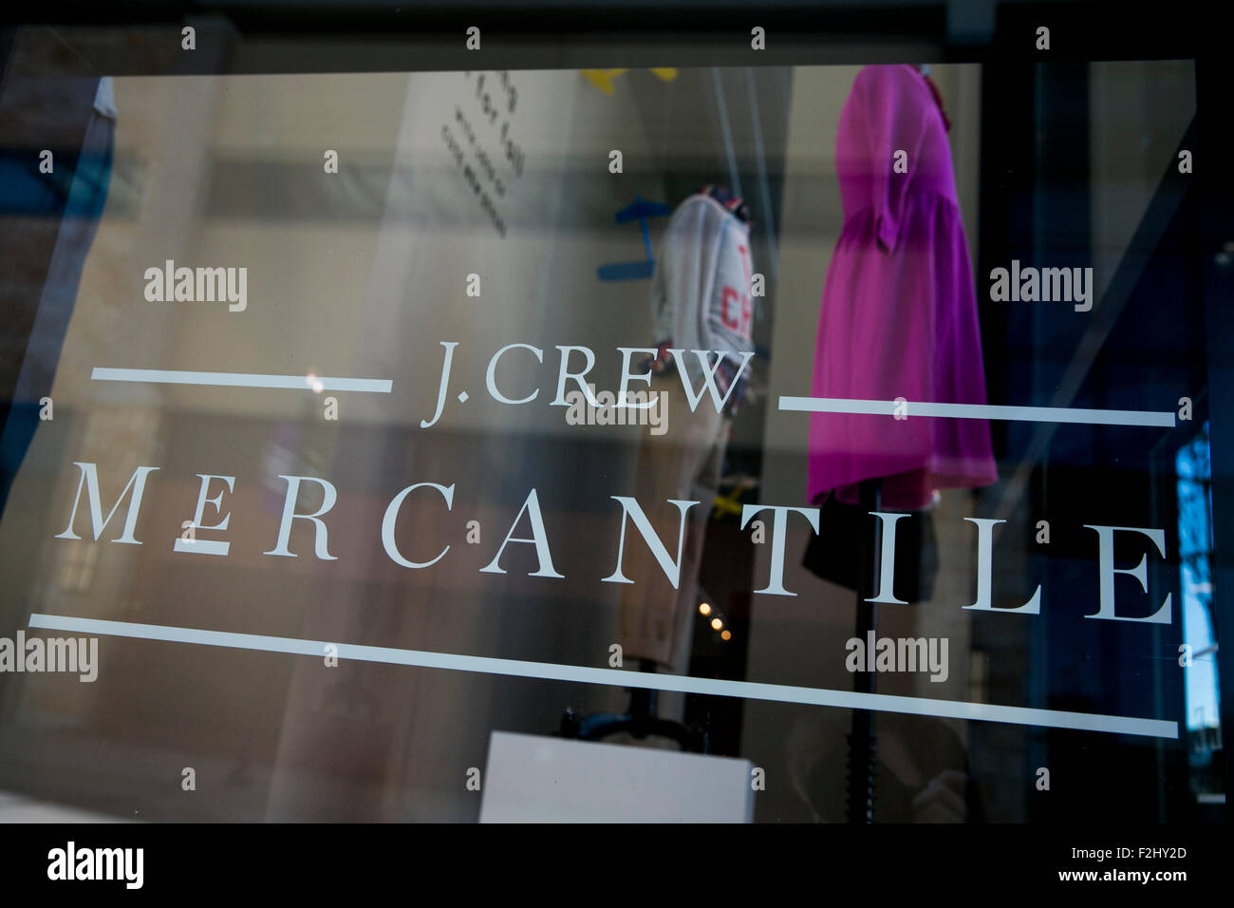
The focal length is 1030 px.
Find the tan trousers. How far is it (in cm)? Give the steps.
Position in the image: (653, 491)
Endpoints: (650, 658), (680, 379)
Size in the image = sqrt((680 - 650)**2 + (658 - 379)**2) = 281 px
True size ~ 49.3 cm
Distance from the camera = focal length * true size / size in the image = 1030 * 49.3 / 281 = 180.7 cm
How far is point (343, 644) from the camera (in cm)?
175.9
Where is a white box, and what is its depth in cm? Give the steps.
Position in the image: (608, 784)
Endpoints: (482, 776), (752, 791)
Size in the image = sqrt((752 - 482)**2 + (791 - 776)**2) = 270 px
True size ~ 43.9 cm
Distance from the camera = focal length * true size / size in the image = 1030 * 43.9 / 270 = 167.5 cm
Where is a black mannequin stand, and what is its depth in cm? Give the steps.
Position in the image: (865, 677)
Endpoints: (858, 821), (872, 480)
Size in the image = sqrt((872 - 858)**2 + (821 - 480)**2) = 341 px
True size ~ 57.1 cm
Distance from the camera = focal length * true size / size in the image = 1030 * 57.1 / 341 = 172.5 cm
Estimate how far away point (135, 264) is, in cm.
201.7
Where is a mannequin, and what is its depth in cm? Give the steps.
Position in the image: (893, 337)
Endpoints: (869, 820), (906, 66)
Size in the image = sqrt((906 - 869)**2 + (820 - 66)**2) = 755 px
True size ~ 136.2 cm
Distance from the camera = focal length * true size / size in the image = 1030 * 136.2 / 755 = 185.8 cm
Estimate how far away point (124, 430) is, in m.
1.874
